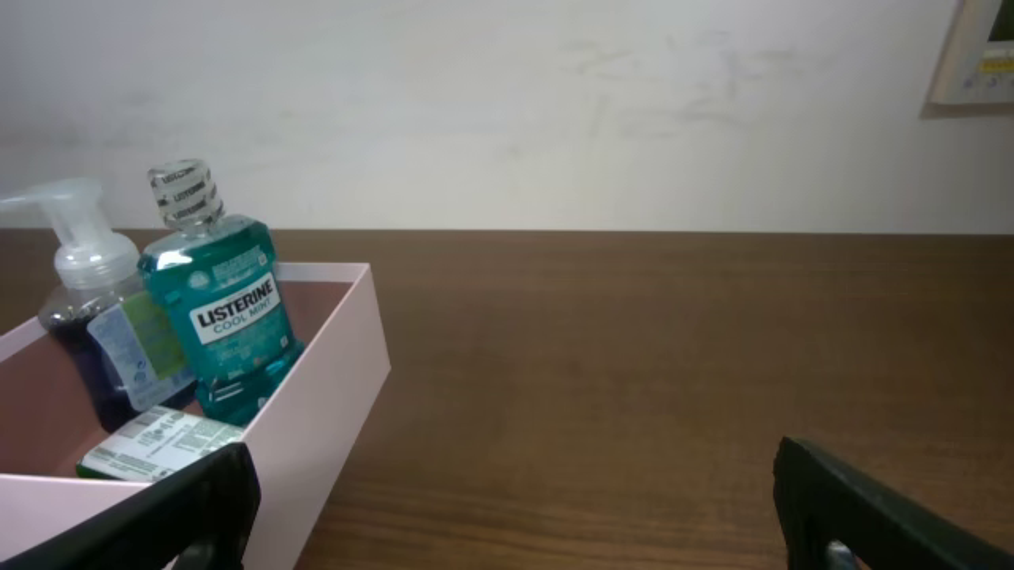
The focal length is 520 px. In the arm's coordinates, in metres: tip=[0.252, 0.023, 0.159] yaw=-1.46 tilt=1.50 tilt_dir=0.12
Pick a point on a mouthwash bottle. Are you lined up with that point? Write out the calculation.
Mouthwash bottle: pixel (206, 266)
Where the gripper would land if it went straight down: below the image
Offset right in the image ≈ -0.181 m
Offset up in the image ≈ 0.202 m
Image right, in the arm's axes = (cos(yaw), sin(yaw)) = (cos(-1.46), sin(-1.46)) = (0.111, -0.994)
Image up, in the arm's axes = (-sin(yaw), cos(yaw)) = (0.994, 0.111)
Move = offset right · image right + offset up · image up = -0.181 · (0.111, -0.994) + 0.202 · (0.994, 0.111) = (0.181, 0.202) m
Target = tip + move = (0.252, 0.023) + (0.181, 0.202) = (0.433, 0.225) m
Distance to move = √(0.181² + 0.202²) = 0.271 m
Lined up (within 0.02 m)? 0.271 ≥ 0.02, so no
